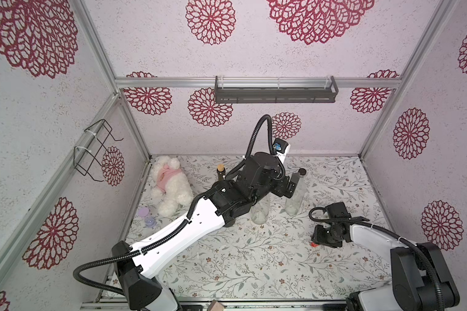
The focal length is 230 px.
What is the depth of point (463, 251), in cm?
71.4
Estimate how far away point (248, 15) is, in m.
0.777
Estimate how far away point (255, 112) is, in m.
1.086
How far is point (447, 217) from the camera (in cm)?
77.3
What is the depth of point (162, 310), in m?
0.600
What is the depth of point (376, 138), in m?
1.156
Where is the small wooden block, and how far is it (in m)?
(216, 309), 0.754 m
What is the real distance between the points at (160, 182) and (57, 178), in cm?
40.6
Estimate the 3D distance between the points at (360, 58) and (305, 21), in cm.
27.0
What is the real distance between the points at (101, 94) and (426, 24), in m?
1.225
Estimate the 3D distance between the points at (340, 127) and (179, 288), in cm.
102.9
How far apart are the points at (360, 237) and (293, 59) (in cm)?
69.6
